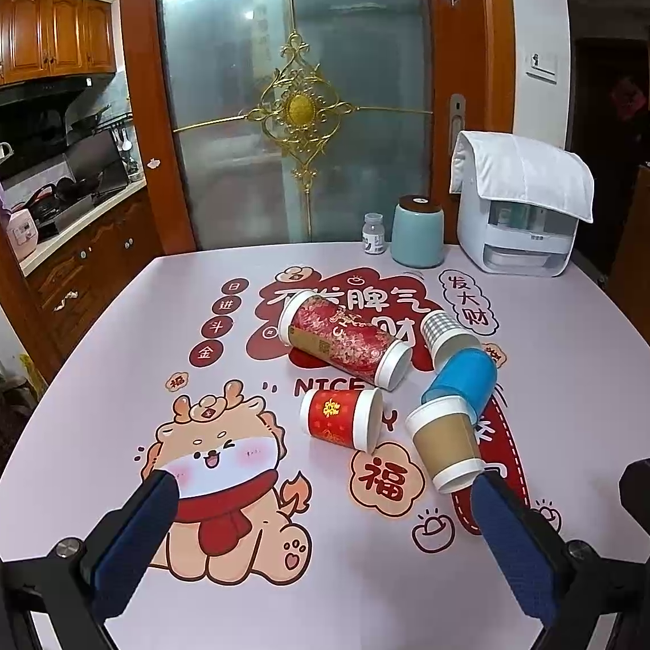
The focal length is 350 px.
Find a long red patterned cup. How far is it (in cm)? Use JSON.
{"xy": [315, 326], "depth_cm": 45.2}
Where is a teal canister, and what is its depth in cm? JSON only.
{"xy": [416, 244], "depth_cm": 65.9}
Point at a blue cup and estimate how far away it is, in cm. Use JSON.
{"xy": [467, 375], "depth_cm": 38.5}
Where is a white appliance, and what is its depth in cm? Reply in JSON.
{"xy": [524, 192], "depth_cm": 51.3}
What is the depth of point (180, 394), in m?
0.470
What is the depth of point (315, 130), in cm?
65.4
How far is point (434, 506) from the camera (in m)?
0.336
